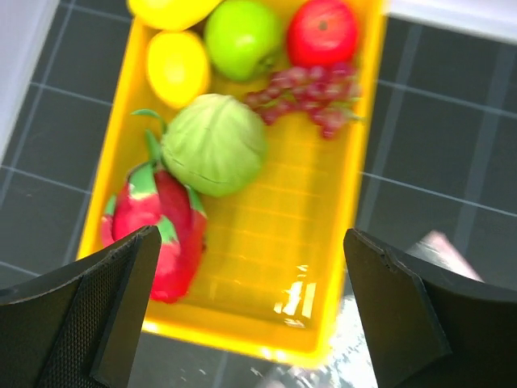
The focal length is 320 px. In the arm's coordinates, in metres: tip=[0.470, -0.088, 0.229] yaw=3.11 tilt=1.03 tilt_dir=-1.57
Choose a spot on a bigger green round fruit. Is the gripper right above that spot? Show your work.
Bigger green round fruit: at (243, 30)
Spot straight below the gripper: (262, 240)
Offset right in the image ≈ -0.016 m
Offset up in the image ≈ 0.196 m
Image right, in the arm's axes = (cos(yaw), sin(yaw)) = (cos(3.11), sin(3.11)) = (-1.000, 0.032)
Image up, in the arm's axes = (-sin(yaw), cos(yaw)) = (-0.032, -1.000)
Move = offset right * image right + offset up * image up = -0.016 * (-1.000, 0.032) + 0.196 * (-0.032, -1.000) = (0.010, -0.197) m
New position = tip + move = (0.470, -0.088) + (0.010, -0.197) = (0.480, -0.285) m
Length of the move = sqrt(0.010^2 + (-0.197)^2) = 0.197 m
Lined up (within 0.02 m)? 0.197 >= 0.02, so no
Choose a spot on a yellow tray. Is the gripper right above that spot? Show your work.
Yellow tray: at (266, 290)
Spot straight below the gripper: (262, 240)
Offset right in the image ≈ 0.005 m
Offset up in the image ≈ -0.053 m
Image right, in the arm's axes = (cos(yaw), sin(yaw)) = (cos(3.11), sin(3.11)) = (-1.000, 0.032)
Image up, in the arm's axes = (-sin(yaw), cos(yaw)) = (-0.032, -1.000)
Move = offset right * image right + offset up * image up = 0.005 * (-1.000, 0.032) + (-0.053) * (-0.032, -1.000) = (-0.003, 0.053) m
New position = tip + move = (0.470, -0.088) + (-0.003, 0.053) = (0.467, -0.035) m
Length of the move = sqrt((-0.003)^2 + 0.053^2) = 0.053 m
Lined up (within 0.02 m)? 0.053 >= 0.02, so no
